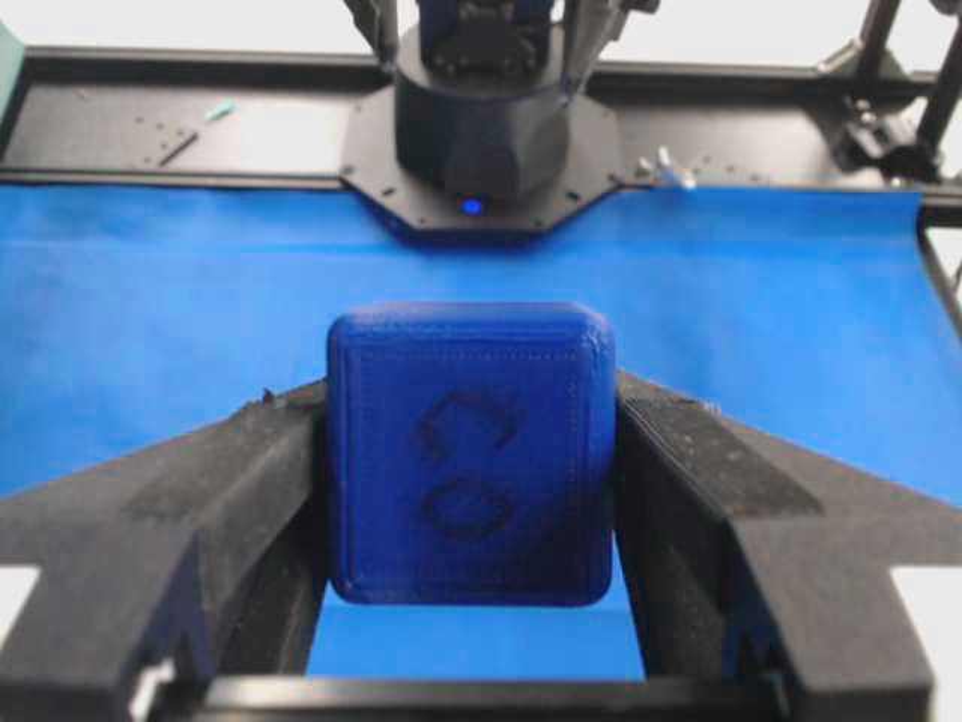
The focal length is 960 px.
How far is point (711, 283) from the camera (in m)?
0.63
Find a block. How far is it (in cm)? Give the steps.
Position in the image: (469, 453)
Opposite edges: (471, 303), (471, 605)
Apparent size = 605 - 303 = 302 px
Physical size ≈ 4.2 cm
Distance from the camera = focal length · physical size / apparent size = 960 · 4.2 / 302 = 13.4 cm
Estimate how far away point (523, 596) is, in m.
0.13
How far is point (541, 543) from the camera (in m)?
0.13
